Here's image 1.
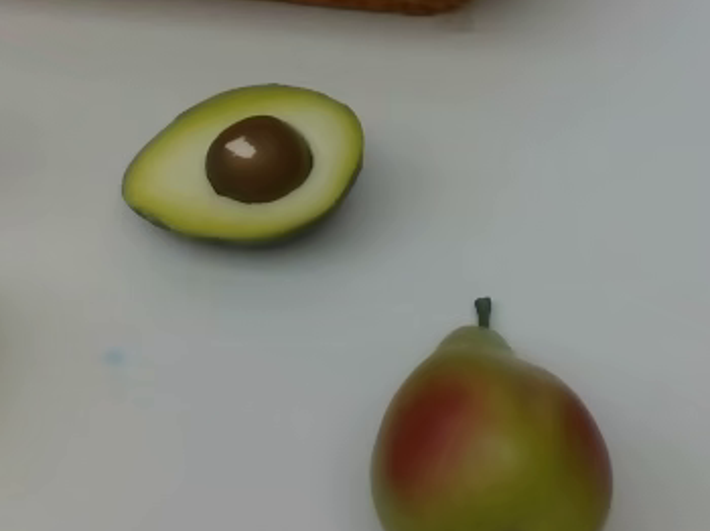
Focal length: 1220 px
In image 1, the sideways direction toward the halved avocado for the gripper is left.
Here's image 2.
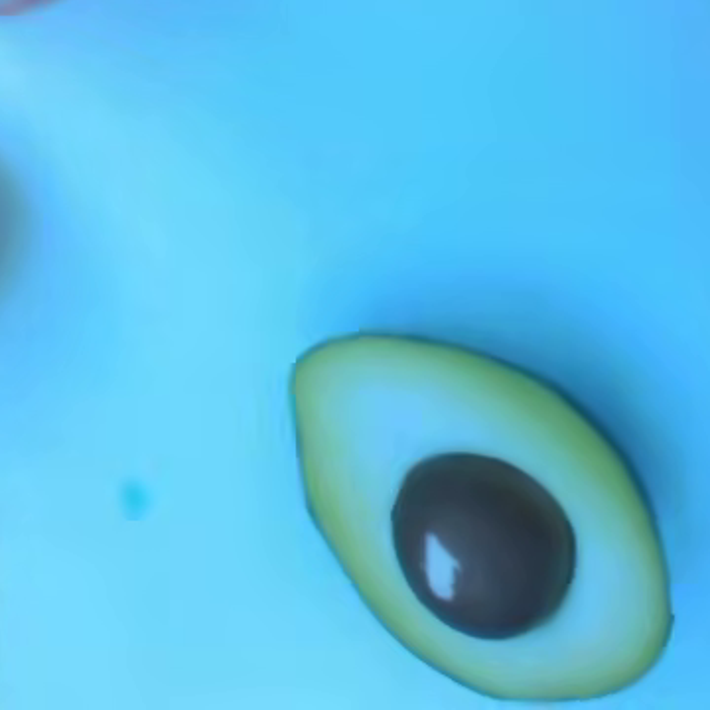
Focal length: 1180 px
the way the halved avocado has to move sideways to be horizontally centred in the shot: left.
